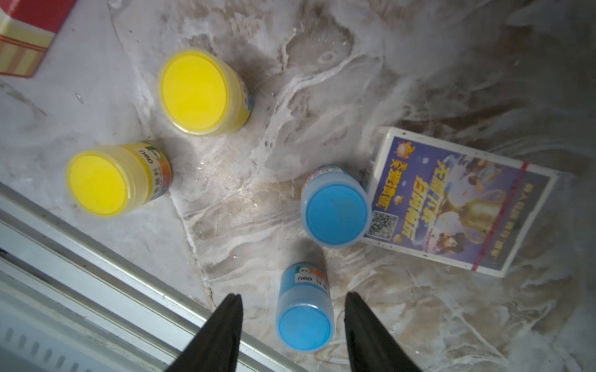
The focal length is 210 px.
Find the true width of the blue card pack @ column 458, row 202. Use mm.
60
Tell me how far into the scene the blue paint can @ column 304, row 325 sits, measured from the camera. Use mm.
116
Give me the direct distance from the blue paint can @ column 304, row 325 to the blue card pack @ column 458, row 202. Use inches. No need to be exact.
4
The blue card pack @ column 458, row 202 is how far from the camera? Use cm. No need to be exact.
11
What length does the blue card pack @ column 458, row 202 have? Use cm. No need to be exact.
9
